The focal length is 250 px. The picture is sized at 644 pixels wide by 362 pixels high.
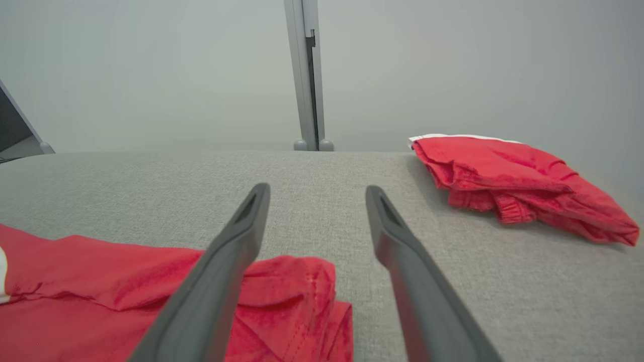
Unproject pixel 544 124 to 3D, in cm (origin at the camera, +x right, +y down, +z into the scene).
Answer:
(51.8, -11.8, 55.0)

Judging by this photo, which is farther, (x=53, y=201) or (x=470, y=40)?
(x=470, y=40)

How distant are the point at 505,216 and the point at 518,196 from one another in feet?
0.07

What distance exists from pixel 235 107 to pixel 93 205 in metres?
0.44

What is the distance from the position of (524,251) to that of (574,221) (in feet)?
0.17

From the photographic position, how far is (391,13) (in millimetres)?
488

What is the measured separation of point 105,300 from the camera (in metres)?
0.17

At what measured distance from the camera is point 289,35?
0.54 metres

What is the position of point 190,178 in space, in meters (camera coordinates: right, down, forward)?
(-0.170, 0.003, 0.321)

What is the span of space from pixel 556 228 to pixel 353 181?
19.5 cm

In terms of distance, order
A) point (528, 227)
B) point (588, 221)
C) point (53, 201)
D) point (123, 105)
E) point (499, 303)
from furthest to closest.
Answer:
1. point (123, 105)
2. point (53, 201)
3. point (528, 227)
4. point (588, 221)
5. point (499, 303)

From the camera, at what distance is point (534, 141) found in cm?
57.5

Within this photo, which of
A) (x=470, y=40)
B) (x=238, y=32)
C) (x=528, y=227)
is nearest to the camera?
(x=528, y=227)

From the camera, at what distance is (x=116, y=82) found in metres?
0.67

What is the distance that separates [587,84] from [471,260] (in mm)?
595

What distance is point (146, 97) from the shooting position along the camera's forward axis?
686mm

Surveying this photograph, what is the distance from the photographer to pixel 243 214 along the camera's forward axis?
0.293 ft

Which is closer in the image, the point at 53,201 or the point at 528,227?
the point at 528,227

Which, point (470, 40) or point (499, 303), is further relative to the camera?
point (470, 40)

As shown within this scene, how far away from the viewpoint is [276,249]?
209mm

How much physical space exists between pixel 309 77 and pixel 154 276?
52.9cm

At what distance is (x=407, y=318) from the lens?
0.211 ft

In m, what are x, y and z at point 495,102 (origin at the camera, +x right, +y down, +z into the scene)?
(0.395, -0.165, 0.545)
